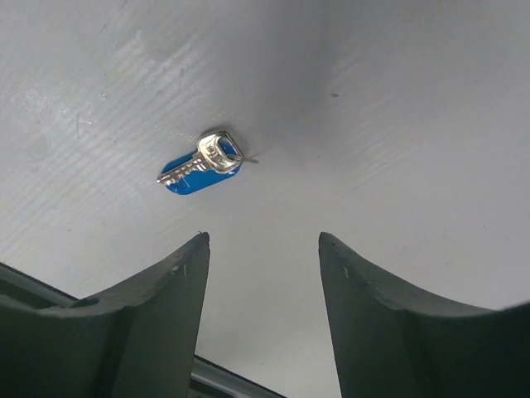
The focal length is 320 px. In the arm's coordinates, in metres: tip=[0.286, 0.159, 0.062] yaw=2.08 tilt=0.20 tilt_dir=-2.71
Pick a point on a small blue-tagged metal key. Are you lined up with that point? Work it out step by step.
Small blue-tagged metal key: at (218, 157)
Going straight down, the gripper lands at: (262, 178)
Offset right in the picture ~ -0.025 m
Offset up in the picture ~ 0.015 m
Picture right, in the arm's axes = (cos(yaw), sin(yaw)) = (cos(2.08), sin(2.08)) = (-0.487, 0.873)
Picture up, in the arm's axes = (-sin(yaw), cos(yaw)) = (-0.873, -0.487)
Move = offset right * picture right + offset up * picture up = -0.025 * (-0.487, 0.873) + 0.015 * (-0.873, -0.487) = (-0.001, -0.029) m
New position = tip + move = (0.286, 0.159) + (-0.001, -0.029) = (0.285, 0.130) m
Length of the move = sqrt((-0.001)**2 + (-0.029)**2) = 0.029 m
Lined up (within 0.02 m)? 0.029 >= 0.02, so no
